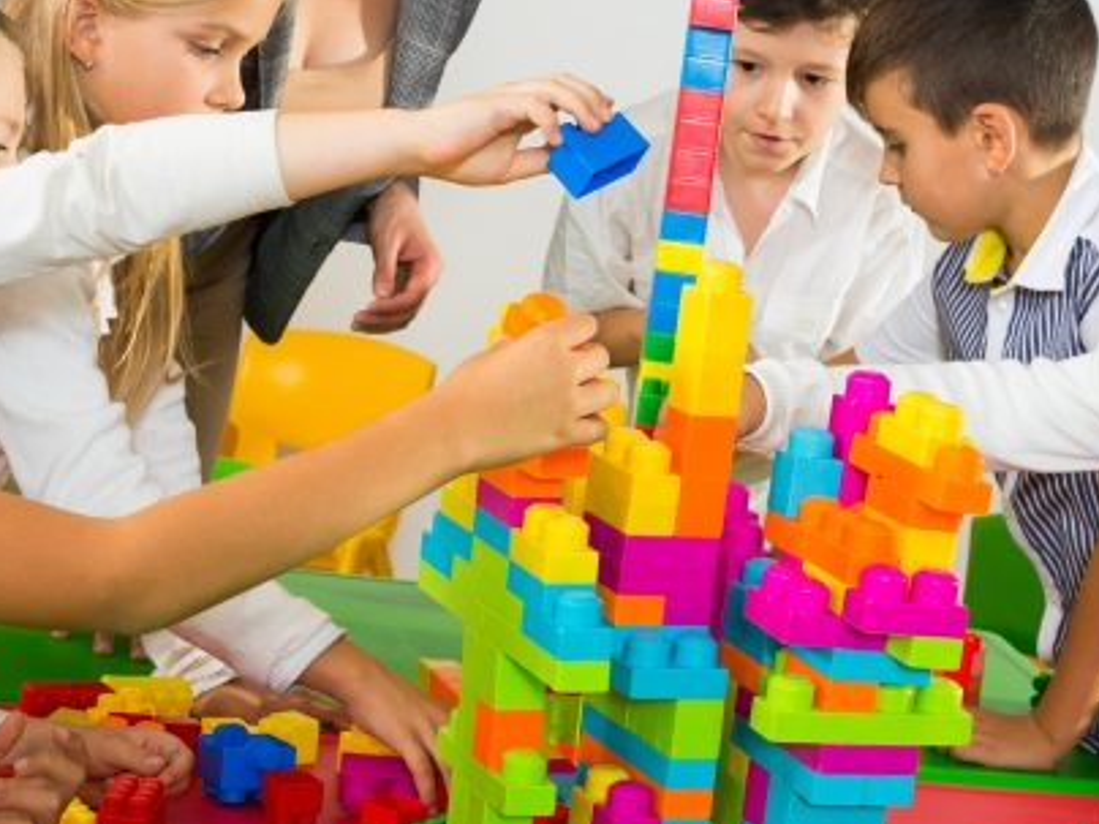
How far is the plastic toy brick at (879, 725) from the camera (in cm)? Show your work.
Edge pixels: (746, 708), (971, 717)
Real size ≈ 11.7 cm
Size in the image = √((971 - 746)² + (717 - 708)²) = 225 px
Focal length ≈ 2340 px
Depth = focal length × real size / size in the image = 2340 × 11.7 / 225 = 121.7 cm
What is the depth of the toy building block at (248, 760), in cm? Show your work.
Edge pixels: (198, 764), (299, 764)
Real size ≈ 6.4 cm
Size in the image = 299 - 198 = 101 px
Depth = focal length × real size / size in the image = 2340 × 6.4 / 101 = 148.3 cm
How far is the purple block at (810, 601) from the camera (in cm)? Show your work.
Edge pixels: (763, 565), (863, 647)
Real size ≈ 6.7 cm
Size in the image = √((863 - 763)² + (647 - 565)²) = 129 px
Depth = focal length × real size / size in the image = 2340 × 6.7 / 129 = 121.5 cm
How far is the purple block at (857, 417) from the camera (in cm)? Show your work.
Edge pixels: (891, 383), (834, 452)
Real size ≈ 5.0 cm
Size in the image = √((891 - 834)² + (452 - 383)²) = 89 px
Depth = focal length × real size / size in the image = 2340 × 5.0 / 89 = 131.5 cm
